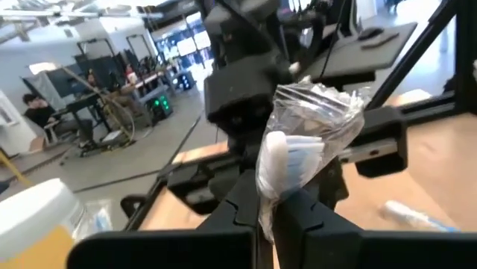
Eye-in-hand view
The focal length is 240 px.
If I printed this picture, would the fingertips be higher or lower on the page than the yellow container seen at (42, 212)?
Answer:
In the picture, the fingertips appear higher than the yellow container seen at (42, 212).
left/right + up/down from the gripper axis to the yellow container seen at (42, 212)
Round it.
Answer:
You'd move 21cm to the left and 10cm down.
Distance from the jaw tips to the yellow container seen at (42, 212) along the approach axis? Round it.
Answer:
Estimated 10cm.
